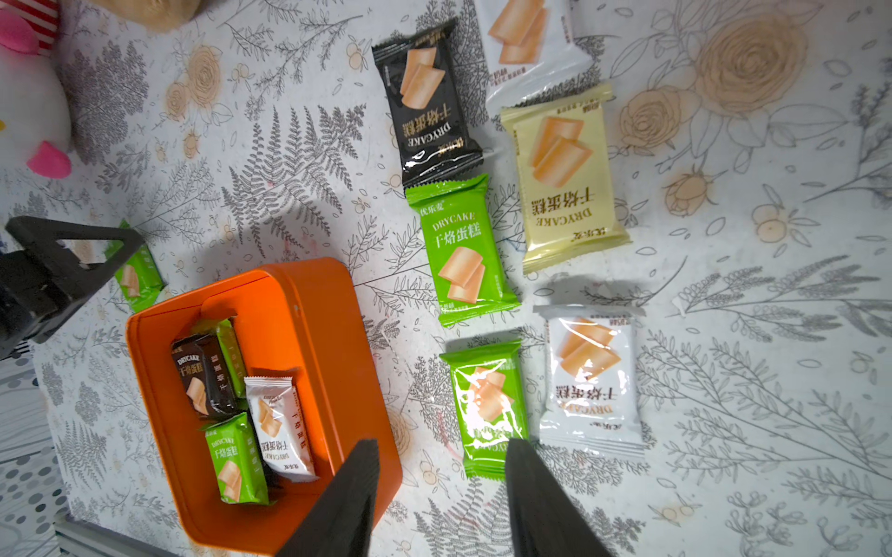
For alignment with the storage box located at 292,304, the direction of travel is left.
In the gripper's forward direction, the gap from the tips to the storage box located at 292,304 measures 0.094 m.
